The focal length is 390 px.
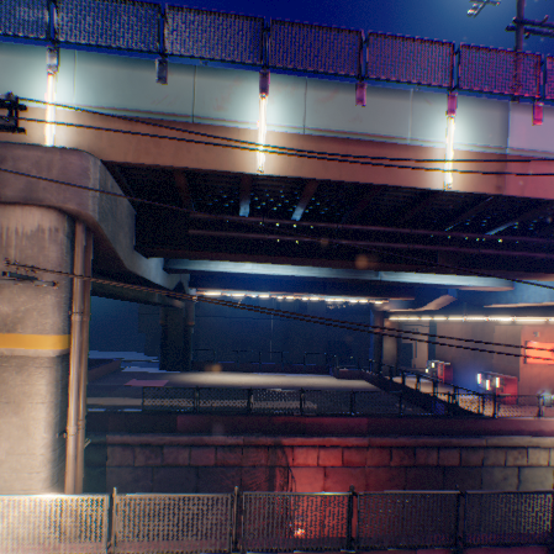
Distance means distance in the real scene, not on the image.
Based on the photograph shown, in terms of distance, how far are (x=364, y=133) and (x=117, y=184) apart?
22.2 ft

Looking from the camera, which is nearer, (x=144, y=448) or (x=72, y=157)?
(x=72, y=157)

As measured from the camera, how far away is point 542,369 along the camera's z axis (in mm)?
28406

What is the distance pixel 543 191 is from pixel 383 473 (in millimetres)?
13939

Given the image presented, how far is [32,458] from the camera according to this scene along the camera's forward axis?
8.41m

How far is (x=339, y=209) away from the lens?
13391 mm

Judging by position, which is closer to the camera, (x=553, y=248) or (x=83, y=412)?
(x=83, y=412)

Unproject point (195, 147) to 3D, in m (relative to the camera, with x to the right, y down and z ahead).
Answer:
(-2.03, -3.15, 10.29)

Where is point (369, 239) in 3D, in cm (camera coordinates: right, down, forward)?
(326, -123, 1418)

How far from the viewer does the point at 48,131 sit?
385 inches

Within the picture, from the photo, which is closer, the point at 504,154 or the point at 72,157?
the point at 72,157

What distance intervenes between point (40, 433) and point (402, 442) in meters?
15.7

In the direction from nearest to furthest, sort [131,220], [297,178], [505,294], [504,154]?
[297,178] → [504,154] → [131,220] → [505,294]

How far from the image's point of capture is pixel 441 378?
36914 millimetres

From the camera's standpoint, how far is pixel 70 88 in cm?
1006

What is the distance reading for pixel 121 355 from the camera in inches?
2035

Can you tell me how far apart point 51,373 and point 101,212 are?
3975 millimetres

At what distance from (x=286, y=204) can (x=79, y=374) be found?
7.91 m

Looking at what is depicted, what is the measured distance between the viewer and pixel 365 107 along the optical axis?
1088 centimetres

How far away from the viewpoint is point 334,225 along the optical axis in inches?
539

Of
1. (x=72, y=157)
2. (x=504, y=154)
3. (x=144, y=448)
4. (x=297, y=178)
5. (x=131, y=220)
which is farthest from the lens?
(x=144, y=448)

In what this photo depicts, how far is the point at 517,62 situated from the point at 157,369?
3629cm

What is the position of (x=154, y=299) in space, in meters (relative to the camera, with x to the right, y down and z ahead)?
(-7.43, 1.47, 24.03)
